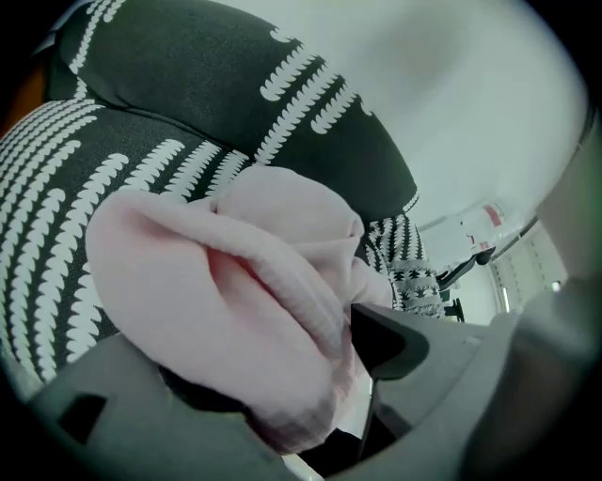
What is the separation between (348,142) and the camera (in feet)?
1.076

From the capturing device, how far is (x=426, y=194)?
58.4cm

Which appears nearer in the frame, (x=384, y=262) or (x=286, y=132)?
(x=286, y=132)

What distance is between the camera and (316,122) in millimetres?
280

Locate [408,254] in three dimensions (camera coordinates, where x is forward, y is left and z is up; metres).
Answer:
(0.500, -0.440, -0.066)

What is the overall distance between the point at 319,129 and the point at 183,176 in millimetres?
310

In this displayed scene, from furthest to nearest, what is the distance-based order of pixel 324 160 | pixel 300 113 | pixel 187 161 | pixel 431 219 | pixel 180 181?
pixel 431 219 → pixel 324 160 → pixel 300 113 → pixel 187 161 → pixel 180 181

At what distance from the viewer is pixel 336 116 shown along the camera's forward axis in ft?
0.900

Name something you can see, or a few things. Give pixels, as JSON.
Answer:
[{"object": "cloth", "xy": [235, 281]}]

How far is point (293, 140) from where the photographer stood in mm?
307

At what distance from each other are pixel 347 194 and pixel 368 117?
0.242m

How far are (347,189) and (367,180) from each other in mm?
74

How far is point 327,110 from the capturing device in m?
0.261

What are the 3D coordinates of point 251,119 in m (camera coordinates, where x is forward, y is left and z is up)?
(0.253, 0.110, 0.264)

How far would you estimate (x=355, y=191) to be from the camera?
1.478 feet

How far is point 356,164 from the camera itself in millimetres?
381

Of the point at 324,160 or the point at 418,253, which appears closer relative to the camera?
the point at 324,160

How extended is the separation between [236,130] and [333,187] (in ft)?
1.029
